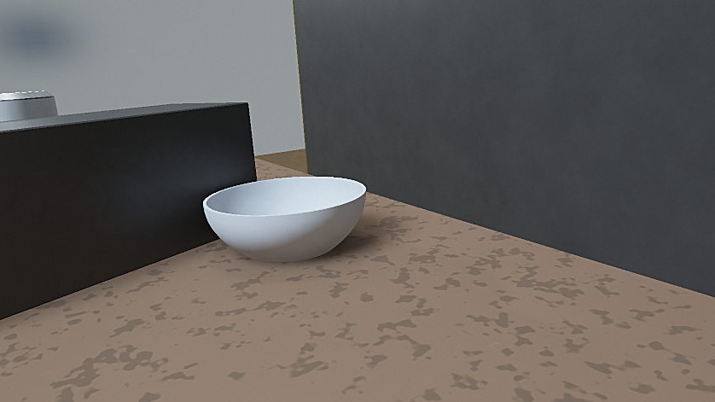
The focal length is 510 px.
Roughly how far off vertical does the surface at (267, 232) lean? around 16°
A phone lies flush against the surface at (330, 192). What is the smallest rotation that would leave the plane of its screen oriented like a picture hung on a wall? around 17°
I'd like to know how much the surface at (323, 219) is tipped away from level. around 80°
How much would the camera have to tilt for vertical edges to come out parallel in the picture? around 14°
